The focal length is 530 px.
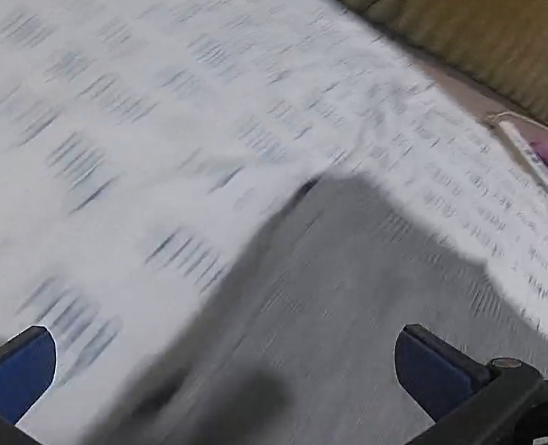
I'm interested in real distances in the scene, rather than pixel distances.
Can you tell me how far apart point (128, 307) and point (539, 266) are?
440 millimetres

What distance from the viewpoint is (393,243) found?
335mm

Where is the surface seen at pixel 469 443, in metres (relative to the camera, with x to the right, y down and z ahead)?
(0.031, 0.034, 0.073)

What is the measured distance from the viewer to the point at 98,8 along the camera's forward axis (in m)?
0.34

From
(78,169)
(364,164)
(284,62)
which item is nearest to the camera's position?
(78,169)

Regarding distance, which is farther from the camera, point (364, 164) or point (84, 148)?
point (364, 164)

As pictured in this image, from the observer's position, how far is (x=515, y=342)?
0.35 meters

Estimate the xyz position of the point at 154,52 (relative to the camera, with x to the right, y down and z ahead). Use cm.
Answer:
(-8.0, -11.6, 33.8)

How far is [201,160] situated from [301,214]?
0.206 feet

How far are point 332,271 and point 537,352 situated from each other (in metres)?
0.20

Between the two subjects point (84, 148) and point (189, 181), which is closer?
point (84, 148)

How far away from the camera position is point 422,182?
17.76 inches

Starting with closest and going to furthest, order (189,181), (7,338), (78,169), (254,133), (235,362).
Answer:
1. (7,338)
2. (235,362)
3. (78,169)
4. (189,181)
5. (254,133)

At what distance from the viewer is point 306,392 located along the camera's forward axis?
0.685ft

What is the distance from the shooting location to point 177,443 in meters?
0.16

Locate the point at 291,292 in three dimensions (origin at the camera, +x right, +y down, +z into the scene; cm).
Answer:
(0.8, 3.3, 24.5)

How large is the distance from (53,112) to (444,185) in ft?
1.19

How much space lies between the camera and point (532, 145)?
3.514 feet

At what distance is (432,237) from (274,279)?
18.2 cm

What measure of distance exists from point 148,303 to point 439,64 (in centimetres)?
123.2

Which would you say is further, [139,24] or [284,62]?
[284,62]

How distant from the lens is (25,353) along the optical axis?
0.12m

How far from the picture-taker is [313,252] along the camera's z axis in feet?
0.90
